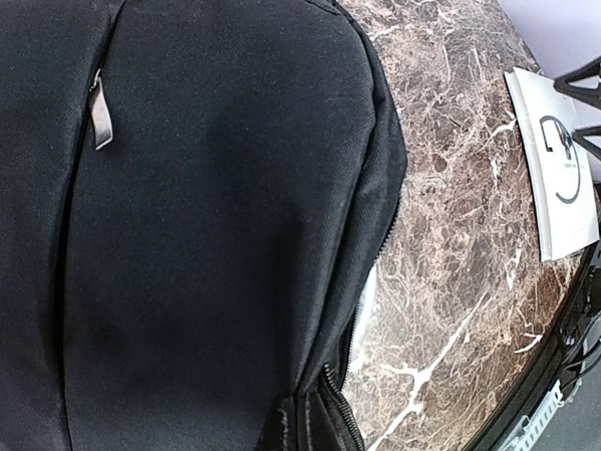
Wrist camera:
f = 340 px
how much further back is the spot at (492,428) compared to the spot at (149,51)
(A) 269mm (B) 157mm
B
Which of the spot at (527,134) and the spot at (331,205) is at the greater distance from the camera?
(A) the spot at (527,134) (B) the spot at (331,205)
A
Depth to the spot at (110,402), please.
(A) 491mm (B) 118mm (C) 1003mm (D) 241mm
B
How far is the spot at (33,375) from me, looking through this camera?
(A) 35mm (B) 114mm (C) 63mm
B
I need the actual distance from the spot at (527,134) to the spot at (492,428), not the on-screen one.
(A) 314mm (B) 214mm
A
In three-dimensional space, how far apart are the spot at (149,51) and the spot at (331,205)?
(A) 98mm (B) 198mm
A
how far is it the spot at (33,375) to the spot at (546,340)
(A) 217mm (B) 460mm (C) 669mm (D) 316mm
B
